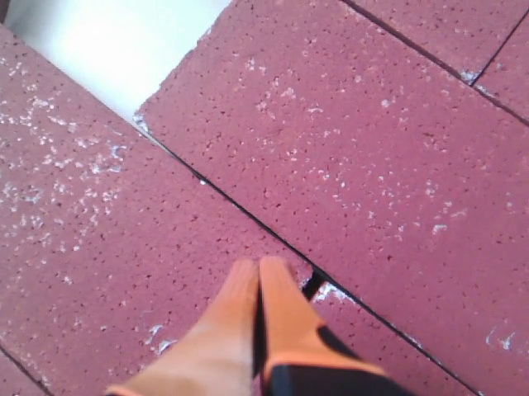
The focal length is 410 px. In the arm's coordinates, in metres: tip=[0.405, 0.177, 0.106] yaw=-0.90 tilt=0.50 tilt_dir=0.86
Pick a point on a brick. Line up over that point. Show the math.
Brick: pixel (377, 162)
Going straight down, the gripper lands at: (275, 268)
Gap right in the image ≈ 0.050 m
Gap up in the image ≈ 0.052 m
Image right, in the arm's axes = (cos(yaw), sin(yaw)) = (cos(-0.90), sin(-0.90)) = (0.622, -0.783)
Image up, in the arm's axes = (-sin(yaw), cos(yaw)) = (0.783, 0.622)
Move = gap right * image right + gap up * image up = 0.050 * (0.622, -0.783) + 0.052 * (0.783, 0.622) = (0.072, -0.007) m
Goal = tip + move = (0.405, 0.177) + (0.072, -0.007) = (0.477, 0.170) m
Length of the move = sqrt(0.072^2 + (-0.007)^2) = 0.072 m
Lined up before the move (within 0.02 m)? 0.072 >= 0.02, so no
